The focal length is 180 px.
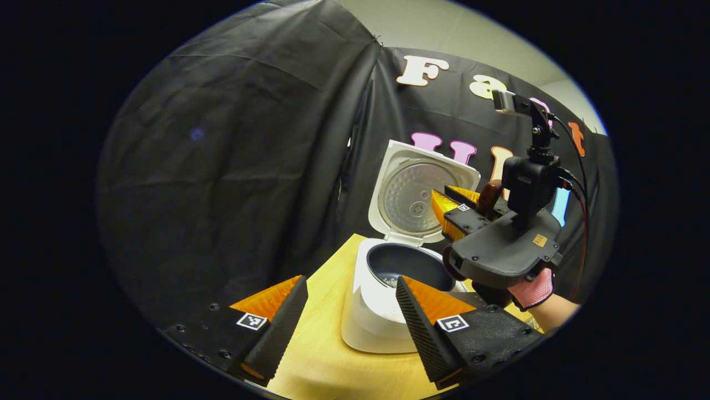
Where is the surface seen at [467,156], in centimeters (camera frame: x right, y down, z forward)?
(51.3, -24.9, 65.9)

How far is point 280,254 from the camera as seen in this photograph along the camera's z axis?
66.1 cm

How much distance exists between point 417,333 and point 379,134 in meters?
0.87

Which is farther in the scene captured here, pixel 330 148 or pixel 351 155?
pixel 351 155

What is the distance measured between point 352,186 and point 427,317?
2.587 ft

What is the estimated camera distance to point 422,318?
2.93 inches

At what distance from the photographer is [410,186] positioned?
0.37 m

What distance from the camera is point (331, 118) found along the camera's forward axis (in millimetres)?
674

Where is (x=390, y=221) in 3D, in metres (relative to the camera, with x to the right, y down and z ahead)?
(0.087, 0.044, 0.414)

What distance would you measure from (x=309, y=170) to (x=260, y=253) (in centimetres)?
40.1

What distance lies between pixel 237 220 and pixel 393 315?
0.46 meters

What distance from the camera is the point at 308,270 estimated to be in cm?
83.2

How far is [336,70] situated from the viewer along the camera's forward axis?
1.747 ft

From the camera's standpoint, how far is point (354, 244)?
2.195 feet

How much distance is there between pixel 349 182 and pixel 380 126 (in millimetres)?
351

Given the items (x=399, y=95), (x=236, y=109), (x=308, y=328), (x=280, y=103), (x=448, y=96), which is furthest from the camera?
(x=399, y=95)

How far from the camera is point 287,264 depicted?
0.73 m

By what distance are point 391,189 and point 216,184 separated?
42.1 cm

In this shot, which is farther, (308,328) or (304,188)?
(304,188)

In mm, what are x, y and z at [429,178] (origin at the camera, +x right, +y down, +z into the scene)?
(162, -65, 358)

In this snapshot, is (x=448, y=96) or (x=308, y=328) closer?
(x=308, y=328)

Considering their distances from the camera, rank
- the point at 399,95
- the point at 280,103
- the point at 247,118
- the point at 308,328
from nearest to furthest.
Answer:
the point at 308,328 < the point at 247,118 < the point at 280,103 < the point at 399,95

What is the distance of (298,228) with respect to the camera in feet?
2.40
